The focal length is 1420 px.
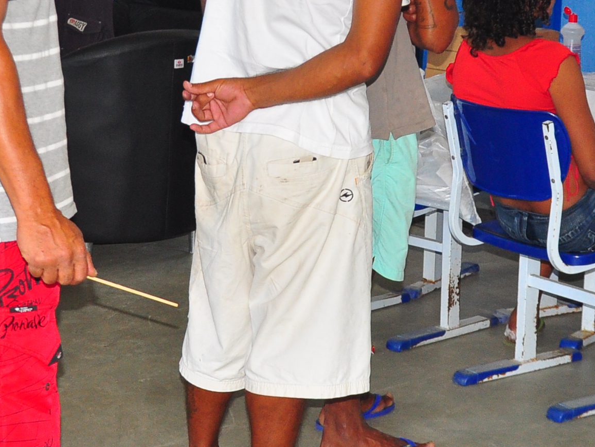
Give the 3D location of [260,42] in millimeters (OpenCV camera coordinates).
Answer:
(-71, -345, 2692)

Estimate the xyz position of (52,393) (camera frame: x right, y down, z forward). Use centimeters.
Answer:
(-39, 27, 230)

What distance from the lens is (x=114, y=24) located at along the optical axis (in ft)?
20.1

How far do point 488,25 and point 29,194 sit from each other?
5.80 feet

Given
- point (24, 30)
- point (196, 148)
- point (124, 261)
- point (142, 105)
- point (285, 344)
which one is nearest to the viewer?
point (24, 30)

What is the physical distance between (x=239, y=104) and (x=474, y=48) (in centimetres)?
118

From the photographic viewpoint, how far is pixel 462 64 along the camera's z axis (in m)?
3.69

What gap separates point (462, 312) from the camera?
4548 millimetres

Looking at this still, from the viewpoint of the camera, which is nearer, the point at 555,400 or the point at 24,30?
the point at 24,30

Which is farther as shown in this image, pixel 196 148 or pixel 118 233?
pixel 118 233

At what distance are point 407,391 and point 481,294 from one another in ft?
3.12

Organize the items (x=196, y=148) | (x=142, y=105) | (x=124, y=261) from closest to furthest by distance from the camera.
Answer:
(x=196, y=148) → (x=142, y=105) → (x=124, y=261)

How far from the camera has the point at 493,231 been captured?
386 cm

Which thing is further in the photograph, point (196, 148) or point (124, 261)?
point (124, 261)

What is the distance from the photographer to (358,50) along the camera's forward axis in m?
2.59

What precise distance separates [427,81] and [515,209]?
93 cm

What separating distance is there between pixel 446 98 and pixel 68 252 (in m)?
2.51

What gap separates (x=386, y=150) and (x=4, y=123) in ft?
5.02

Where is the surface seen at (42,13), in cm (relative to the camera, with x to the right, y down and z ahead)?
(-40, -33, 219)

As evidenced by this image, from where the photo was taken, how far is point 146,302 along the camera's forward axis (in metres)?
4.59

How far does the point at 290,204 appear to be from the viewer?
2695 millimetres

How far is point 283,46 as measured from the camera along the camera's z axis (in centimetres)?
267

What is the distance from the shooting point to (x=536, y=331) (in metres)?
4.15
